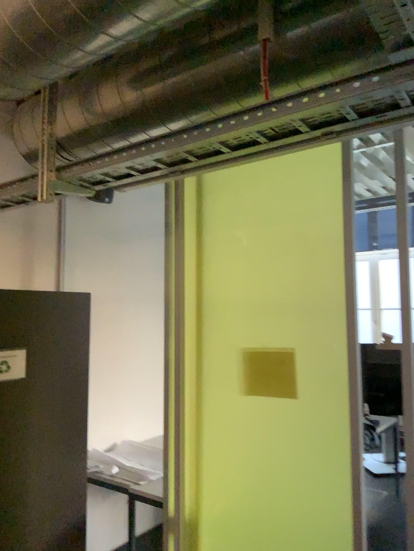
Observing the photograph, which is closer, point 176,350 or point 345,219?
point 345,219

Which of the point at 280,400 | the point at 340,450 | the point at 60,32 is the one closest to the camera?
the point at 60,32

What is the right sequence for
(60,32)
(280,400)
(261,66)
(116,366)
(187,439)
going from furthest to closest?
(116,366), (187,439), (280,400), (261,66), (60,32)

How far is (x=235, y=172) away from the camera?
232cm

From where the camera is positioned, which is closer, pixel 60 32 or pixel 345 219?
pixel 60 32

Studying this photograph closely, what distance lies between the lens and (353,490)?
1.89 meters

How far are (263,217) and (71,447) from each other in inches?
63.8

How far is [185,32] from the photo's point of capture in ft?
5.52

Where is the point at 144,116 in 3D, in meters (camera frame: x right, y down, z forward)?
(-0.26, -0.65, 1.93)

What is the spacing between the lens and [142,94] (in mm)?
1835

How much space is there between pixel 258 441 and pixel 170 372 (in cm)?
60

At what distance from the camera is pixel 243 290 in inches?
88.7

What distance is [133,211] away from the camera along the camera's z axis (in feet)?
12.3

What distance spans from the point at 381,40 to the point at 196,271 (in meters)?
1.57

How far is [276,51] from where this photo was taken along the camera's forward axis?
58.8 inches

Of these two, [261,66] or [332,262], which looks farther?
[332,262]

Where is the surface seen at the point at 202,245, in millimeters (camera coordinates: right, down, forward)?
(-18, -128, 2424)

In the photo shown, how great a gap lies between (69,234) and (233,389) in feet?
5.78

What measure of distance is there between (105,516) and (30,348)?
1888 millimetres

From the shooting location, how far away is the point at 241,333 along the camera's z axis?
2.24m

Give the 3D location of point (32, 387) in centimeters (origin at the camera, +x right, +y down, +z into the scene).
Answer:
(-88, 60, 232)

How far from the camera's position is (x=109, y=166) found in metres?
1.86

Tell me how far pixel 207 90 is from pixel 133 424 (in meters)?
2.76
